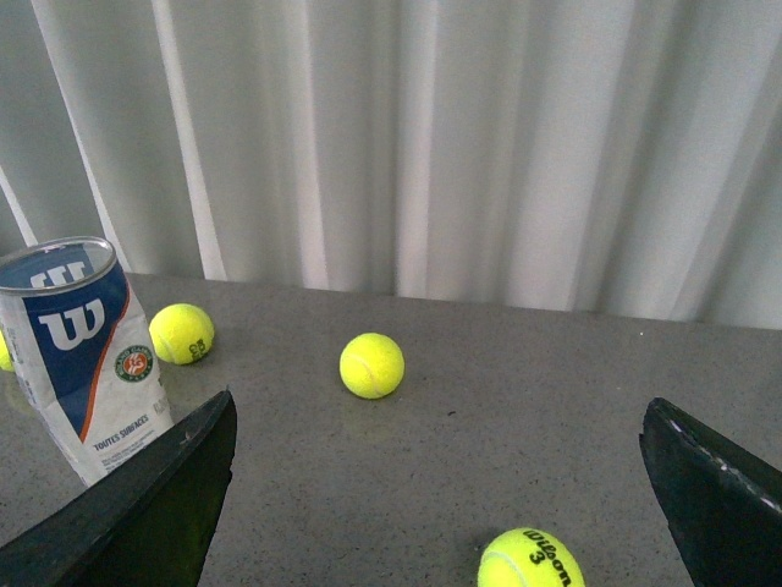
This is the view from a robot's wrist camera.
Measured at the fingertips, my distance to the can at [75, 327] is 26.6 centimetres.
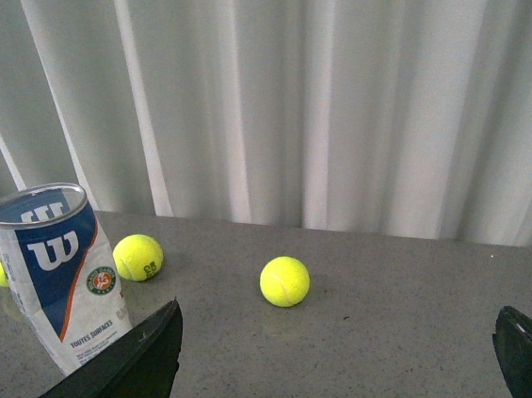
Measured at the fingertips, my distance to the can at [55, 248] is 26.3 centimetres.
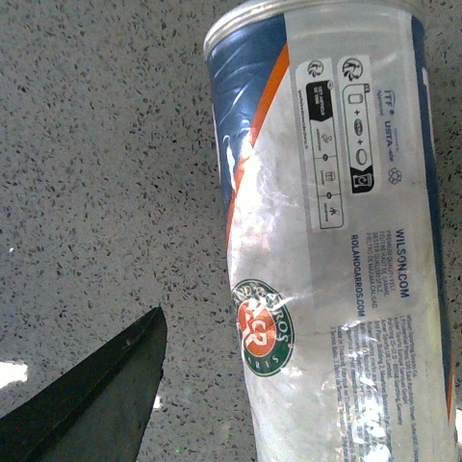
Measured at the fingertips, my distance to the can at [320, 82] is 6.2 centimetres.
